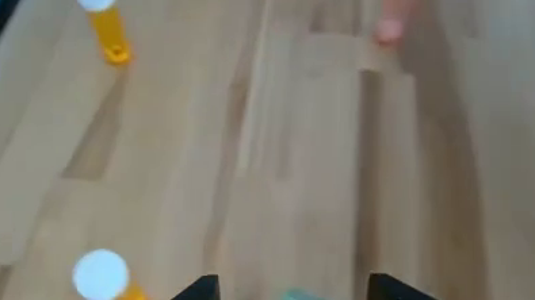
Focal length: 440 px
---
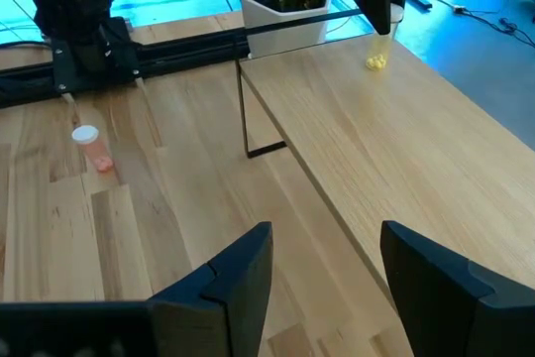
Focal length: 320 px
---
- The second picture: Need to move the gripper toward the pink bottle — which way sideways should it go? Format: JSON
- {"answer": "left"}
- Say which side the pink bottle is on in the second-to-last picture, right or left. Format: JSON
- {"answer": "right"}
